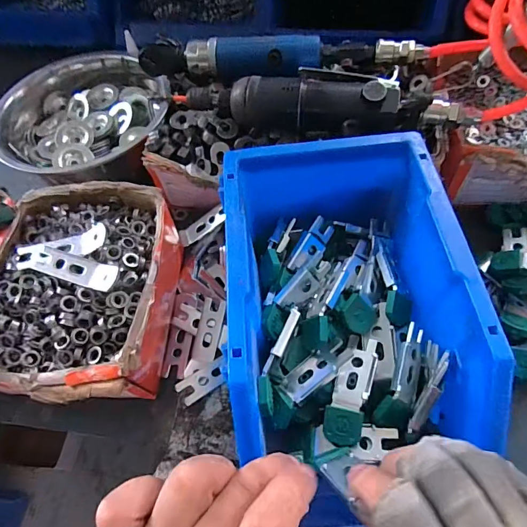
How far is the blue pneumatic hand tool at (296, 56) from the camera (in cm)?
38.3
